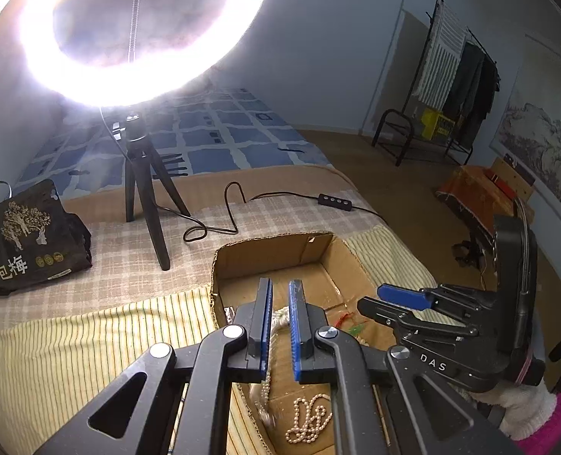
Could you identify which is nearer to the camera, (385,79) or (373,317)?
(373,317)

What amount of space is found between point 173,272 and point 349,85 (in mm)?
1914

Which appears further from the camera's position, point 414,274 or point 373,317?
point 414,274

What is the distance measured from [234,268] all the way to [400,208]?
116.7cm

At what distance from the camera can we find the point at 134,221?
342mm

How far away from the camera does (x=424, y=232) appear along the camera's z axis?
107.4 cm

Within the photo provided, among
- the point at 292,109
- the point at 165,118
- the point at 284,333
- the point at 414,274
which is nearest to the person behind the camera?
the point at 284,333

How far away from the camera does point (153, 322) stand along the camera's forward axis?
0.761ft

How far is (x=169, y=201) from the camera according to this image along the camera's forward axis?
0.394 metres

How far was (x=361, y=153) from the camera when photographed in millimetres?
1643

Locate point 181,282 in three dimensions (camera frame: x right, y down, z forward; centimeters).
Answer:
(-13.1, 7.2, 28.6)

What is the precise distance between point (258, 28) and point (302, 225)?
1.424 m

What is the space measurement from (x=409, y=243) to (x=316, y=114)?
1.264m

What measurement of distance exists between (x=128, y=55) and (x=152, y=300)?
0.277 meters

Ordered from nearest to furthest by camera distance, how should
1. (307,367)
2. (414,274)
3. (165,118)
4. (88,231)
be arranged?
(307,367), (88,231), (414,274), (165,118)

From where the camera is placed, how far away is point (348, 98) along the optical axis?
1695 mm

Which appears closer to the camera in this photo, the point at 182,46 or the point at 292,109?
the point at 182,46

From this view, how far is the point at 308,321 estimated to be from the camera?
0.085 meters

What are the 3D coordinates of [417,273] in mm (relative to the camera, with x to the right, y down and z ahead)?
(241, 82, 360)

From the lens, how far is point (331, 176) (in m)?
0.571

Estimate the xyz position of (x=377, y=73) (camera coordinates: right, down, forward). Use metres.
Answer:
(0.835, -1.314, 1.574)

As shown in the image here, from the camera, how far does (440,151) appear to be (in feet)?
7.703

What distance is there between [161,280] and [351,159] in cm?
149.6
